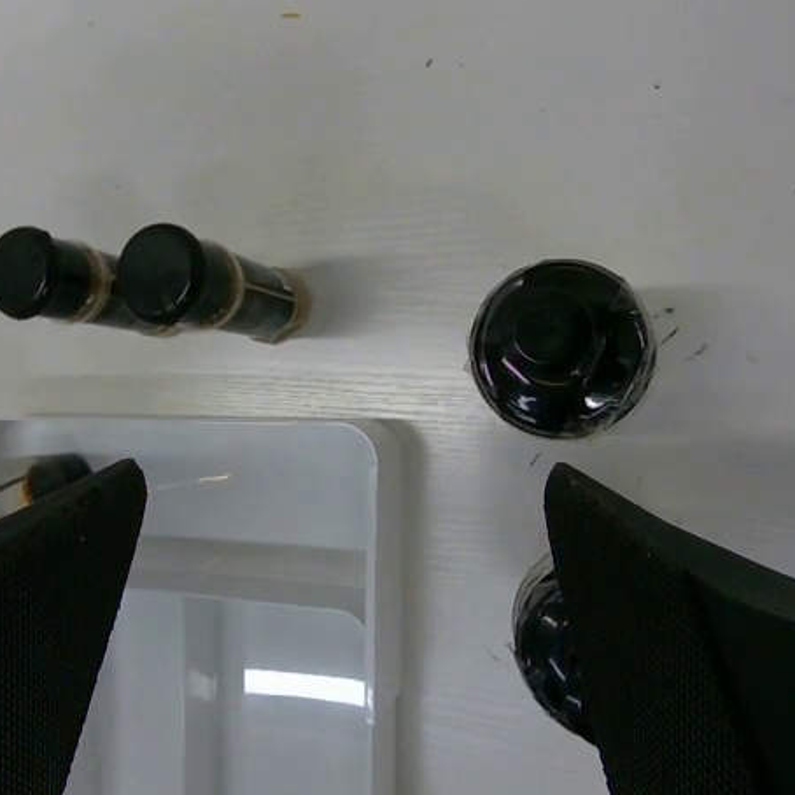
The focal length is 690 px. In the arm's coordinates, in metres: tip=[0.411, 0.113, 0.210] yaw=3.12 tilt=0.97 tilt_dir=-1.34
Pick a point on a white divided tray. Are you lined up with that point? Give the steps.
White divided tray: pixel (251, 680)
Where the gripper would land if lowered vertically: (499, 448)
Gap right in the image ≈ -0.132 m
Gap up in the image ≈ -0.126 m
Image right, in the arm's axes = (cos(yaw), sin(yaw)) = (cos(3.12), sin(3.12)) = (-1.000, 0.022)
Image up, in the arm's axes = (-sin(yaw), cos(yaw)) = (-0.022, -1.000)
Move = gap right × image right + gap up × image up = -0.132 × (-1.000, 0.022) + (-0.126) × (-0.022, -1.000) = (0.135, 0.123) m
Goal = tip + move = (0.411, 0.113) + (0.135, 0.123) = (0.546, 0.236) m
Distance to move = √(0.135² + 0.123²) = 0.183 m
Lined up (within 0.02 m)? 0.183 ≥ 0.02, so no
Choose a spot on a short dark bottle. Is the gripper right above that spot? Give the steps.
Short dark bottle: pixel (561, 338)
Where the gripper would land if lowered vertically: (499, 448)
Gap right in the image ≈ 0.042 m
Gap up in the image ≈ 0.034 m
Image right, in the arm's axes = (cos(yaw), sin(yaw)) = (cos(3.12), sin(3.12)) = (-1.000, 0.022)
Image up, in the arm's axes = (-sin(yaw), cos(yaw)) = (-0.022, -1.000)
Move = gap right × image right + gap up × image up = 0.042 × (-1.000, 0.022) + 0.034 × (-0.022, -1.000) = (-0.043, -0.033) m
Goal = tip + move = (0.411, 0.113) + (-0.043, -0.033) = (0.368, 0.080) m
Distance to move = √((-0.043)² + (-0.033)²) = 0.054 m
Lined up (within 0.02 m)? 0.054 ≥ 0.02, so no
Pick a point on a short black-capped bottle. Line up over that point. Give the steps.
Short black-capped bottle: pixel (175, 279)
Where the gripper would land if lowered vertically: (499, 448)
Gap right in the image ≈ -0.106 m
Gap up in the image ≈ 0.068 m
Image right, in the arm's axes = (cos(yaw), sin(yaw)) = (cos(3.12), sin(3.12)) = (-1.000, 0.022)
Image up, in the arm's axes = (-sin(yaw), cos(yaw)) = (-0.022, -1.000)
Move = gap right × image right + gap up × image up = -0.106 × (-1.000, 0.022) + 0.068 × (-0.022, -1.000) = (0.105, -0.070) m
Goal = tip + move = (0.411, 0.113) + (0.105, -0.070) = (0.516, 0.043) m
Distance to move = √(0.105² + (-0.070)²) = 0.126 m
Lined up to begin with (within 0.02 m)? 0.126 ≥ 0.02, so no
